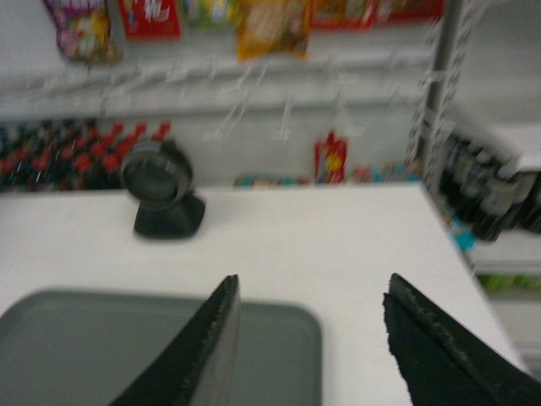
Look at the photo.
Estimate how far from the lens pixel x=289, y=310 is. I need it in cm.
34.6 cm
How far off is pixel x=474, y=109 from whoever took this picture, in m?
0.830 m
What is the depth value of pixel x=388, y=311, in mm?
96 mm
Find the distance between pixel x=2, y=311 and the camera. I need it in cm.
38.5 cm
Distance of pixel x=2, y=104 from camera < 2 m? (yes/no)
yes
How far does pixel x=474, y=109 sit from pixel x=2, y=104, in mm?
1257 mm
